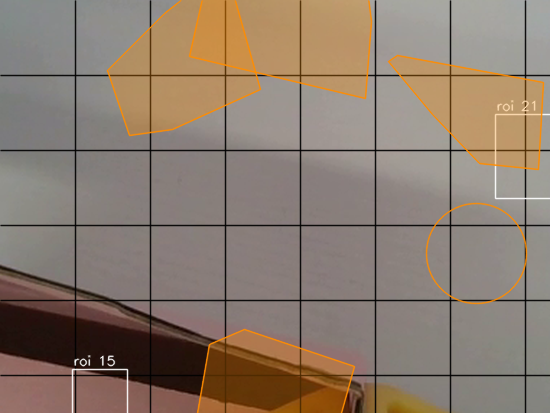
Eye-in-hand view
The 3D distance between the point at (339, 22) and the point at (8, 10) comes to sixteen centimetres.
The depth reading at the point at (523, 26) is twenty-six centimetres.
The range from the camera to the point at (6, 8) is twenty-nine centimetres.
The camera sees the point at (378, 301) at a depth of twenty-one centimetres.
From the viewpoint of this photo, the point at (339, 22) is twenty-seven centimetres away.
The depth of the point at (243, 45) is twenty-seven centimetres.
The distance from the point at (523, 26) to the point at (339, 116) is eleven centimetres.
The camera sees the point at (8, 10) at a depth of twenty-nine centimetres.
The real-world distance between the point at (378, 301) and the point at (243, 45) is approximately fourteen centimetres.
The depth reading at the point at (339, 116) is twenty-five centimetres.
